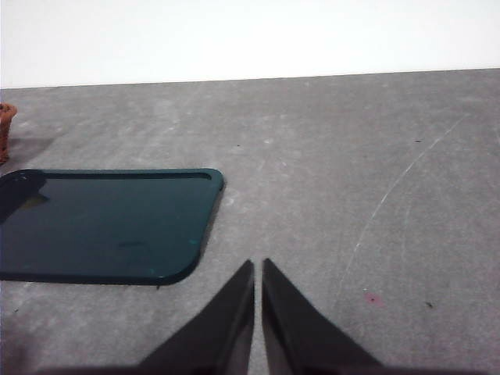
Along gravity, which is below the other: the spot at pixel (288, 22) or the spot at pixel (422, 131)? The one that's lower is the spot at pixel (422, 131).
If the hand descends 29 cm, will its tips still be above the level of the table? Nope.
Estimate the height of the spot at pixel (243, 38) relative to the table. The spot at pixel (243, 38) is 7.6 cm above the table.
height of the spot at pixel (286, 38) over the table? Relative to the table, the height of the spot at pixel (286, 38) is 7.2 cm.
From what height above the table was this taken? The camera is 20.9 cm above the table.
